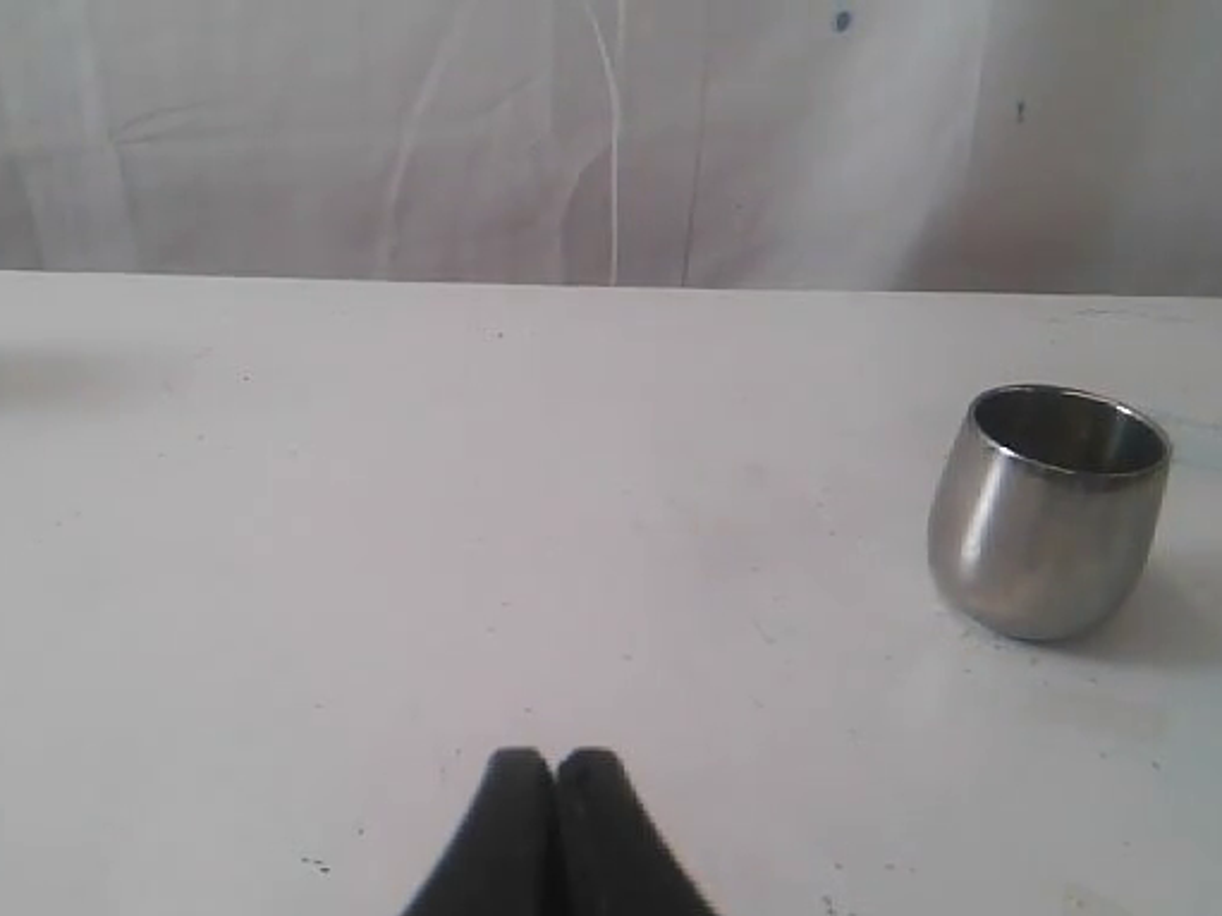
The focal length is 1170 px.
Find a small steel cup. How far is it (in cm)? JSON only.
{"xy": [1051, 508], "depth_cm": 39.6}
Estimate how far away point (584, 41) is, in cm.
71.9
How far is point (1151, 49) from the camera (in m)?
0.706
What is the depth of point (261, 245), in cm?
78.5
